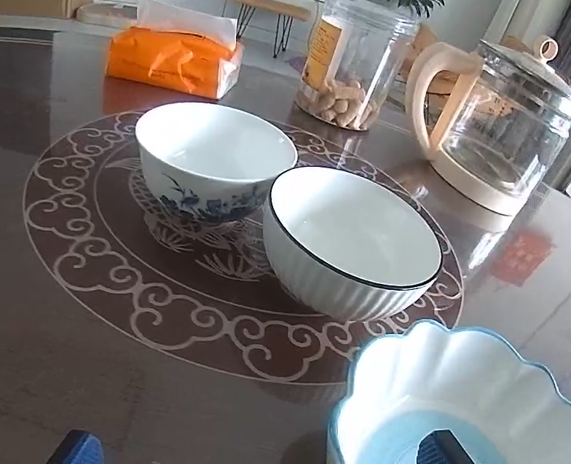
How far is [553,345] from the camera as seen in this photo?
0.339 metres

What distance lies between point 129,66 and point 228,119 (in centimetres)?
21.2

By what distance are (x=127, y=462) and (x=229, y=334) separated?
94 millimetres

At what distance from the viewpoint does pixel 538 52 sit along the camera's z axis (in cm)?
43.7

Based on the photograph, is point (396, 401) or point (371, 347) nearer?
point (371, 347)

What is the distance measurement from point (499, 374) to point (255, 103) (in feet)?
1.329

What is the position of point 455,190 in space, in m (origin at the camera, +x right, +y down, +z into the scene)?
(0.201, -0.055, 0.508)

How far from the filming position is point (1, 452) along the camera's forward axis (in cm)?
15.1

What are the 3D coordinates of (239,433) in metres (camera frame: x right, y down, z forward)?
(-0.021, 0.096, 0.199)

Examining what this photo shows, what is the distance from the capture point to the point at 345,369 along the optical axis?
25.0 centimetres

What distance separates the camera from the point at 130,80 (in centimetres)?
48.6

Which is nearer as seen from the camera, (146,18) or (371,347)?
(371,347)

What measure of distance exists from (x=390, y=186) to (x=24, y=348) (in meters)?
0.367

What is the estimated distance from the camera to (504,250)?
0.439 m

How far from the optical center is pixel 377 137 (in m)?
0.551

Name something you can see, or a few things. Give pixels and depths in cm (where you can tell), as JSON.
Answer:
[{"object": "orange tissue pack", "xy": [175, 58], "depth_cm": 47.0}, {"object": "glass kettle", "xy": [499, 135]}, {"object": "scalloped blue-and-white bowl", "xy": [478, 419], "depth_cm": 23.0}]

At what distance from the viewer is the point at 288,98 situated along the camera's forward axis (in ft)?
1.848
